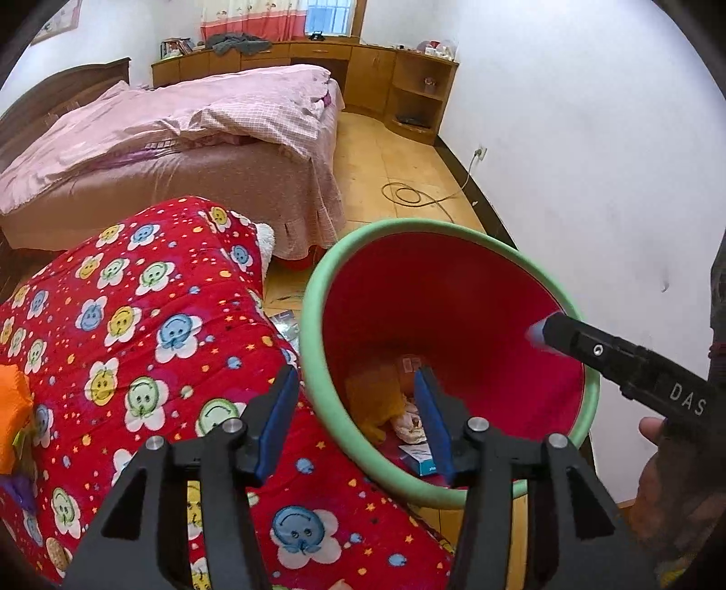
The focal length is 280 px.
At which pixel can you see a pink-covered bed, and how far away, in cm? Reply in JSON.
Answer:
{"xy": [191, 150], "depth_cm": 58.4}

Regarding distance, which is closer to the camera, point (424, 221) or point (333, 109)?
point (424, 221)

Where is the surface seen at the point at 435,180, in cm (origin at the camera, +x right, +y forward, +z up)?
(48.1, 161.6, 75.8)

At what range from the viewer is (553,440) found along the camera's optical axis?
6.3cm

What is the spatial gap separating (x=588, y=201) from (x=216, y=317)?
106.1 centimetres

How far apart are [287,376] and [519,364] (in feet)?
0.880

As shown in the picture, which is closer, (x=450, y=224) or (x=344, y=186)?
(x=450, y=224)

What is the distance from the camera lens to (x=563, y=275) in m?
0.812

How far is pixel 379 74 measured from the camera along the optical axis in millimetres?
2000

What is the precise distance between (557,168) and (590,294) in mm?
508

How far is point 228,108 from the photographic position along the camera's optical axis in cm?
53.8

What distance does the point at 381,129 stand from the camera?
2.160 m

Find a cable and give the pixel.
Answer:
(417,194)

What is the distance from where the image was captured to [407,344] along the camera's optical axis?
368 mm

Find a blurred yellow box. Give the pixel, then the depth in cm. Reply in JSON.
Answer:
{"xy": [375, 400], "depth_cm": 35.0}

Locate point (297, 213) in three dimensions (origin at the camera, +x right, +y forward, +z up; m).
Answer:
(-0.170, 0.725, 0.237)

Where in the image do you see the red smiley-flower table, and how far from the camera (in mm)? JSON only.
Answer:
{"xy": [149, 327], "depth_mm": 159}

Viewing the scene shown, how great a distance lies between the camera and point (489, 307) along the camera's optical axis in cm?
29.1

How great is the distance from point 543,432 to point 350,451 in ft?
0.583

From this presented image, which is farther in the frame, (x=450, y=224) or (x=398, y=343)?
(x=398, y=343)

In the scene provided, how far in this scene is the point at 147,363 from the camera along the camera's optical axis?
0.143m
